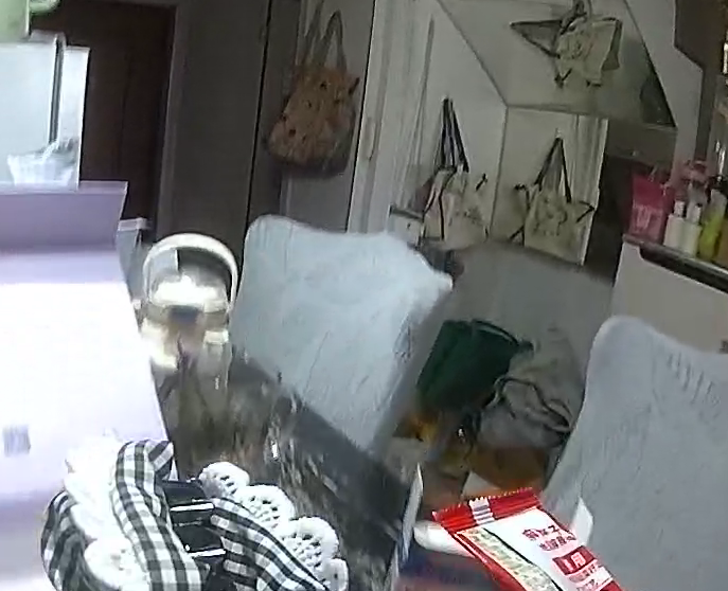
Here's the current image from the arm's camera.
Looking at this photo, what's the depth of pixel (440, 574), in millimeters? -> approx. 375 millimeters
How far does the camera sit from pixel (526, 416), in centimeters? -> approx. 211.9 centimeters
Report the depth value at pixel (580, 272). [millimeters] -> approx. 2320 millimeters
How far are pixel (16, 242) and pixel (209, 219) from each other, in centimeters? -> approx. 322.3 centimeters
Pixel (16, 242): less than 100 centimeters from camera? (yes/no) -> yes
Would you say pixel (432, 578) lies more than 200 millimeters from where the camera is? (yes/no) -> yes
